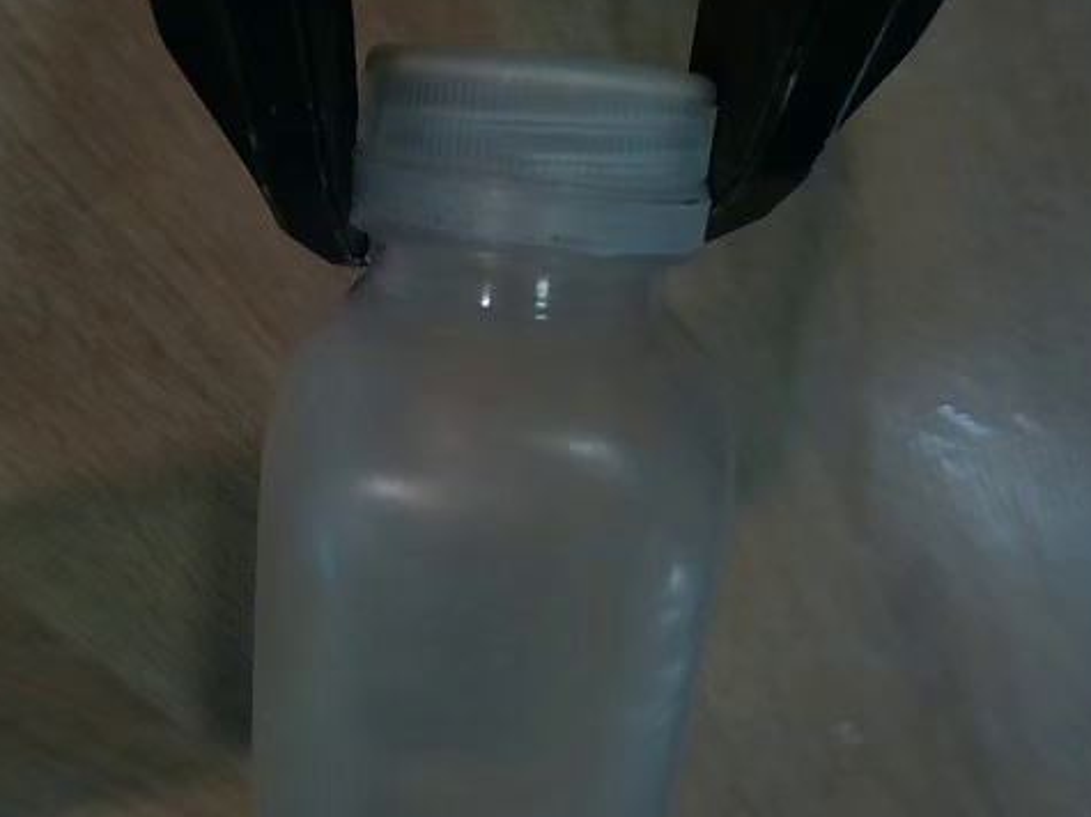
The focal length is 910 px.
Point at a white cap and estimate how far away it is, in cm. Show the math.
Location: (573, 154)
Endpoints: (362, 134), (705, 167)
Span in the image = sqrt((705 - 362)**2 + (167 - 134)**2) = 345 px
True span ~ 3.3 cm
Distance = focal length * true span / span in the image = 910 * 3.3 / 345 = 8.7 cm
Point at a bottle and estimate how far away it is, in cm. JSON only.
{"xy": [497, 483], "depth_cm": 9.0}
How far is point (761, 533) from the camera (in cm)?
21.5
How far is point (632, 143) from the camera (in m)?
0.082
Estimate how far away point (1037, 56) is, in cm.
16.5
